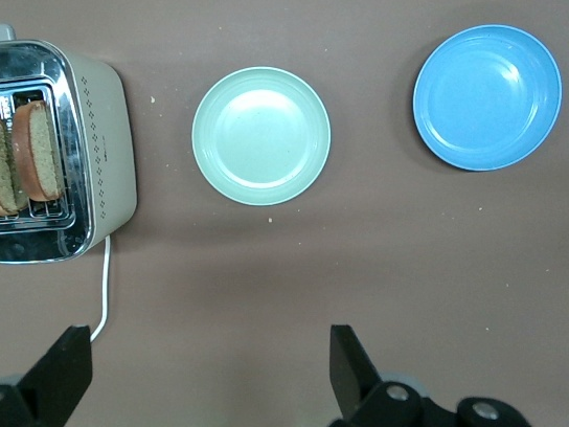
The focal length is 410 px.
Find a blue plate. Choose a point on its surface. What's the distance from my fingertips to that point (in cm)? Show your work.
Where the fingertips would meet: at (212, 333), depth: about 16.4 cm
Blue plate: at (488, 86), depth: about 56.6 cm
Ahead = object depth - fingertip depth = 56.6 - 16.4 = 40.2 cm
Right of the fingertips: about 36.4 cm
Down from the fingertips: about -19.5 cm
Total distance = sqrt(ahead^2 + right^2 + down^2) = sqrt(40.2^2 + 36.4^2 + (-19.5)^2) = 57.6 cm
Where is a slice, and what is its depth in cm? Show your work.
Pixel: (32, 139)
Edges: (26, 105), (44, 201)
Size in the image = sqrt((44 - 26)^2 + (201 - 105)^2) = 98 px
Physical size: about 10.2 cm
Depth = focal length * physical size / size in the image = 410 * 10.2 / 98 = 42.7 cm
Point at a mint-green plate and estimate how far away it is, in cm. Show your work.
Pixel: (260, 126)
Edges: (192, 136), (329, 136)
Size in the image = 329 - 192 = 137 px
Physical size: about 19.7 cm
Depth = focal length * physical size / size in the image = 410 * 19.7 / 137 = 59.0 cm
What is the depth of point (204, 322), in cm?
65.9
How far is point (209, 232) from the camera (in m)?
0.635
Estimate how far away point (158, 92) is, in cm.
60.8
